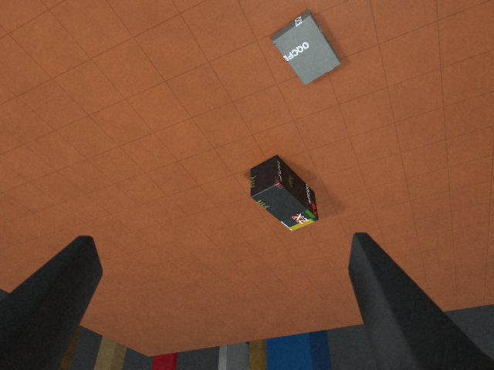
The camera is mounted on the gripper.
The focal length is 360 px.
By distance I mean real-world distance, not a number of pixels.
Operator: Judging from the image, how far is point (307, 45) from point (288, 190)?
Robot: Approximately 6.5 in.
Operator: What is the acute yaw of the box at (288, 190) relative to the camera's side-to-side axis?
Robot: Approximately 52°.
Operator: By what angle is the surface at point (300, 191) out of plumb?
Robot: Approximately 0°.
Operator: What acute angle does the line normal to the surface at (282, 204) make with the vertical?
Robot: Approximately 0°.
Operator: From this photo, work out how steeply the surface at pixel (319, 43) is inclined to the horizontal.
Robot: Approximately 0°.
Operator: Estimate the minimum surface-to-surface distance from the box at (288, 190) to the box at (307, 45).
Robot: Approximately 4.2 in.
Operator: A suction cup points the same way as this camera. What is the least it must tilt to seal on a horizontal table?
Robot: Approximately 48°.
